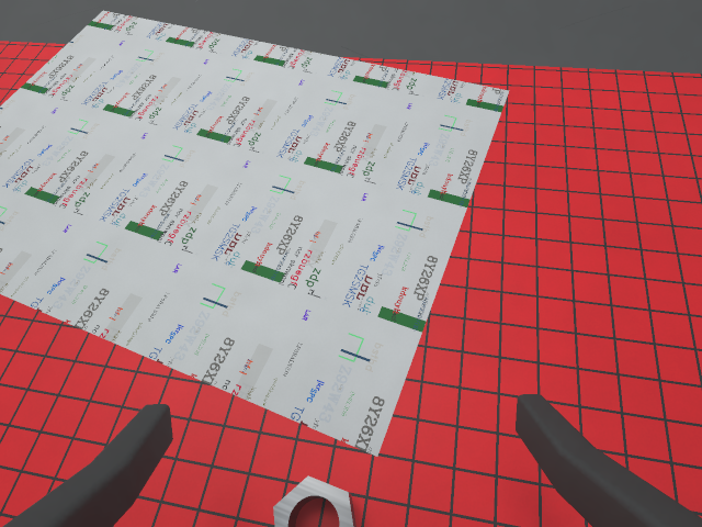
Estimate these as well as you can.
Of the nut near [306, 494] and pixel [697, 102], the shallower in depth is the nut near [306, 494].
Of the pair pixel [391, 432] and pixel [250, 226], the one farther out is pixel [250, 226].
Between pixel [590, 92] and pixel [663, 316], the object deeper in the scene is pixel [590, 92].
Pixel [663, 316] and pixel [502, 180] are 93 millimeters apart.
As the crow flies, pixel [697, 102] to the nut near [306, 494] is 276 millimeters.
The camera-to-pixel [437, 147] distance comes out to 248 millimeters.
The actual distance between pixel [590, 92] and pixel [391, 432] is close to 215 millimeters.
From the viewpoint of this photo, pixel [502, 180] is 234 millimeters away.
